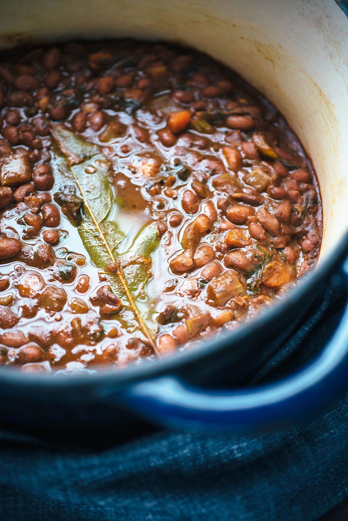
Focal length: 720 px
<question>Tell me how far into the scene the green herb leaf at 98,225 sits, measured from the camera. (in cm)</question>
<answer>30.8</answer>
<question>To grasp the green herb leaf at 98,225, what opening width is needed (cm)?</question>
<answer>3.2</answer>
